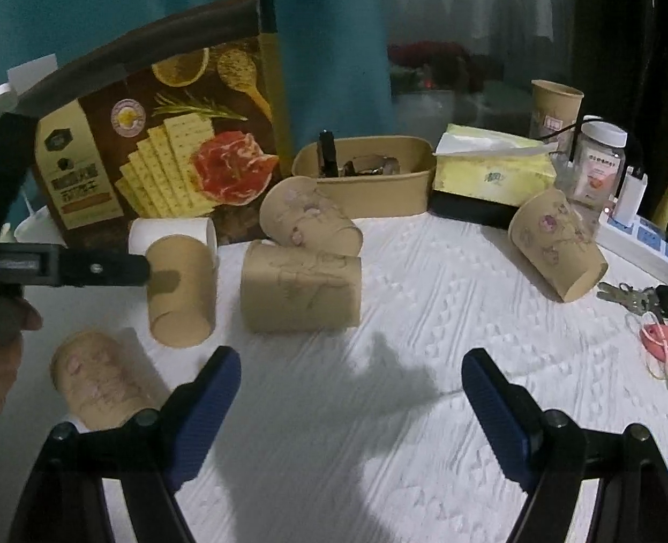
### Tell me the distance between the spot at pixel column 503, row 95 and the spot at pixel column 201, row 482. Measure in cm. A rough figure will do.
It comes to 106 centimetres.

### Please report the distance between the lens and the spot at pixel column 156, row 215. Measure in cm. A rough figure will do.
33 centimetres from the camera.

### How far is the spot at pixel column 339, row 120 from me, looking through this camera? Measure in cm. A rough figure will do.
I'd estimate 38 centimetres.

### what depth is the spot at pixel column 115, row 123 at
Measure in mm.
It's 250 millimetres away.

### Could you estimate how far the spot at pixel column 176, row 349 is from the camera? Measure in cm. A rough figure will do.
Around 26 centimetres.

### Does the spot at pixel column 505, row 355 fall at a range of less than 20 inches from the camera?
yes

